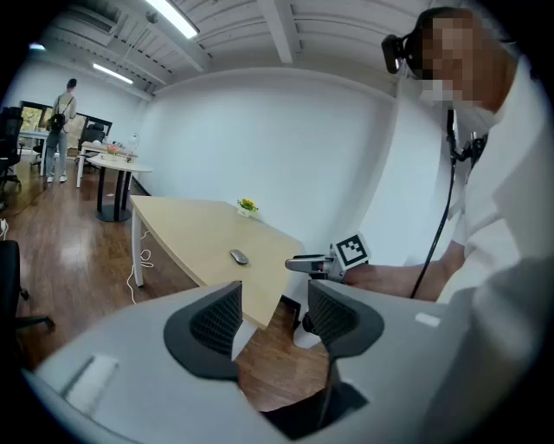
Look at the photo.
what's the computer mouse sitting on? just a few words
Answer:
on the wooden table
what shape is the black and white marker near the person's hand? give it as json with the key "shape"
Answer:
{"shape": "square"}
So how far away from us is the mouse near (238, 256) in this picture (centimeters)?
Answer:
54.4
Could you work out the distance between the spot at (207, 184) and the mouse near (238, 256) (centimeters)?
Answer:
147.6
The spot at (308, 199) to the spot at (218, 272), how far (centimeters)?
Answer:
106.4
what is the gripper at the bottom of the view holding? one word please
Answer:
nothing
